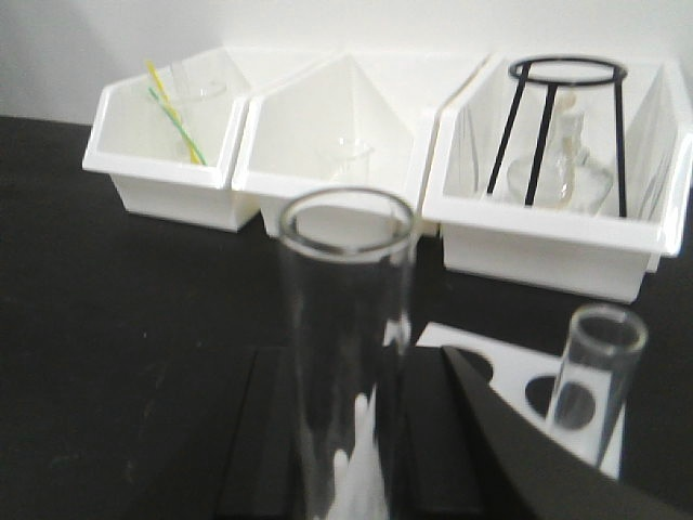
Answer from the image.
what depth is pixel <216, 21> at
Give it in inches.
24.6 inches.
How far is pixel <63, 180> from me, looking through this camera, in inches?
24.0 inches.
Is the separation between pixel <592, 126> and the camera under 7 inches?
No.
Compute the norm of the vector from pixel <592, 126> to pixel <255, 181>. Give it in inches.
10.5 inches.
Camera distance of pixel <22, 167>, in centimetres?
65.8 centimetres.
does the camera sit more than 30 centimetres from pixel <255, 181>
Yes.
